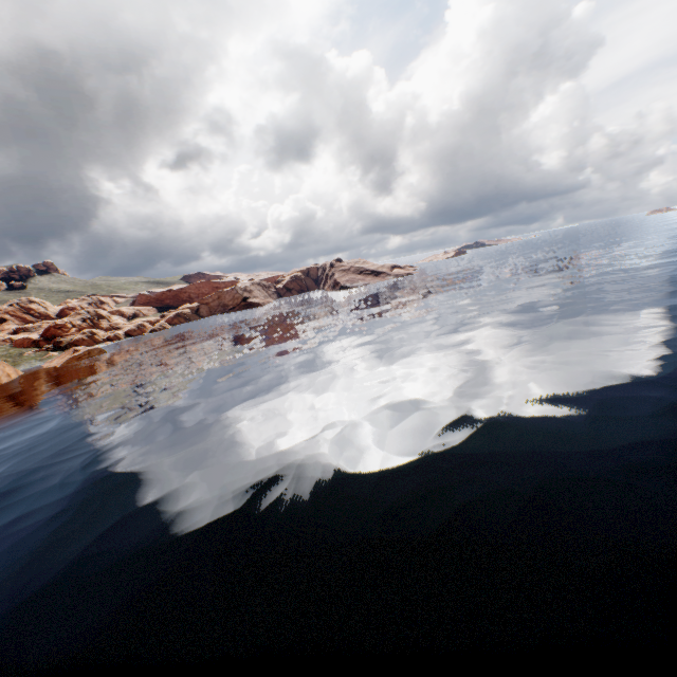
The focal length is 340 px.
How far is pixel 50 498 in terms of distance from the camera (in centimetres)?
1681

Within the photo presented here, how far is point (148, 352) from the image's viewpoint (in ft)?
190

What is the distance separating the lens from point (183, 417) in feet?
80.0

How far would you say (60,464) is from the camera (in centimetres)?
2045

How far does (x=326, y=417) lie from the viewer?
19781 mm

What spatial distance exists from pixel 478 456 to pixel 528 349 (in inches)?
547

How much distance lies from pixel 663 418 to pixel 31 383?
2753 inches

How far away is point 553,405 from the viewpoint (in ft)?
53.5

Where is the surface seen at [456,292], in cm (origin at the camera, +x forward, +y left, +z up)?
(5747, -2002, 781)

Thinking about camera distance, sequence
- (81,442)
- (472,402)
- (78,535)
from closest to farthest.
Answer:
(78,535), (472,402), (81,442)

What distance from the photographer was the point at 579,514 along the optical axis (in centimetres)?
1005

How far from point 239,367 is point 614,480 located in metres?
31.3

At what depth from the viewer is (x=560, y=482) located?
1141 centimetres

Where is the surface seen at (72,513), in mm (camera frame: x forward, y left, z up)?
(15219, 11961, -7871)

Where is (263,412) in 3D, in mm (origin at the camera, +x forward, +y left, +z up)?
(22469, 4950, -4880)

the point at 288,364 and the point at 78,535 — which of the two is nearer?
the point at 78,535

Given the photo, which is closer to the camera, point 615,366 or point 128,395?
point 615,366

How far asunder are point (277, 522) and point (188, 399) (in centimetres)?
1907

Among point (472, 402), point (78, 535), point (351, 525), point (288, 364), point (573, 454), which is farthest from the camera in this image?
point (288, 364)

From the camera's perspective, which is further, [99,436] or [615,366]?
[99,436]

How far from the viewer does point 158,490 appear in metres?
15.8

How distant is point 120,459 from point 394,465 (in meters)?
16.0

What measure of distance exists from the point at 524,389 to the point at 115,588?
64.1 ft
